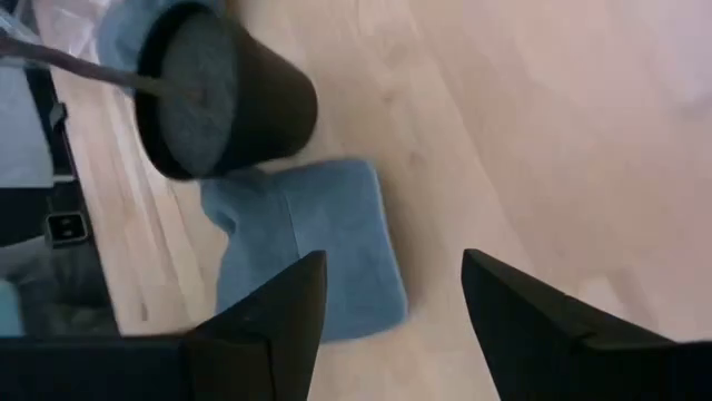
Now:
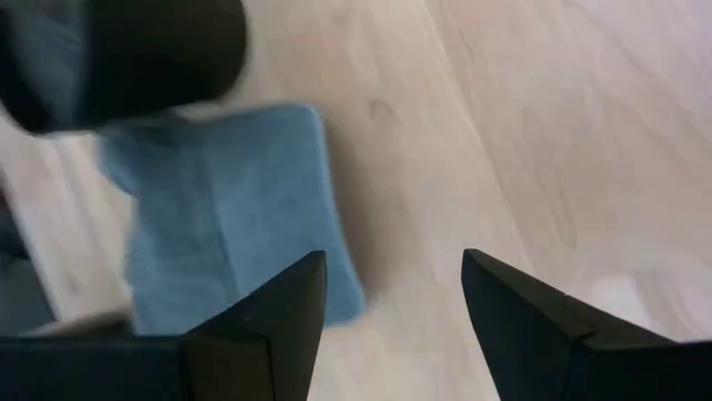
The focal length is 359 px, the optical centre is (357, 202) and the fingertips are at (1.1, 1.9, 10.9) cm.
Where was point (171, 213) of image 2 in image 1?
[261, 238]
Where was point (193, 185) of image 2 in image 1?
[278, 216]
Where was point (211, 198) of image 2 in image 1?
[292, 227]
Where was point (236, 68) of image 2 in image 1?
[308, 135]
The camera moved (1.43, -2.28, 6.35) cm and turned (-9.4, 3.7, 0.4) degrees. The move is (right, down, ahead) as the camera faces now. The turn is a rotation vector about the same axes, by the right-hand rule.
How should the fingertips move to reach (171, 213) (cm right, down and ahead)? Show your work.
Match in image 1: (261, 238)
Lens distortion: small
Without the rotation = (261, 238) rotated by (9.4, -3.7, -0.4) degrees = (236, 180)
Parallax in x = 236 - 171 = 65 px
Pixels from centre = 236 - 357 = -121 px
Depth = (focal length * move right - pixels from centre * move ahead) / parallax = (359 * 1.43 - (-121) * 6.35) / 65 = (513.37 - (-768.35)) / 65 = 1281.72 / 65 = 19.7 cm
Right of the camera = (x - centre x) * depth / focal length = (171 - 357) * 19.7 / 359 = -10.2 cm
Down from the camera = (y - centre y) * depth / focal length = (213 - 202) * 19.7 / 359 = 0.6 cm
Offset = (right, down, depth) - fingertips = (-10.2, 0.6, 19.7) - (1.1, 1.9, 10.9) = (-11.3, -1.3, 8.8) cm
Would the fingertips close on that exact spot? no
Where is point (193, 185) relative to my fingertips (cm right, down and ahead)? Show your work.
Match in image 1: (278, 216)
Lens distortion: small
Without the rotation = (278, 216) rotated by (9.4, -3.7, -0.4) degrees = (253, 157)
Parallax in x = 253 - 193 = 60 px
Pixels from centre = 253 - 357 = -104 px
Depth = (focal length * move right - pixels from centre * move ahead) / parallax = (359 * 1.43 - (-104) * 6.35) / 60 = (513.37 - (-660.4)) / 60 = 1173.77 / 60 = 19.6 cm
Right of the camera = (x - centre x) * depth / focal length = (193 - 357) * 19.6 / 359 = -9.0 cm
Down from the camera = (y - centre y) * depth / focal length = (185 - 202) * 19.6 / 359 = -0.9 cm
Offset = (right, down, depth) - fingertips = (-9.0, -0.9, 19.6) - (1.1, 1.9, 10.9) = (-10.1, -2.8, 8.7) cm
Would the fingertips close on that exact spot? no
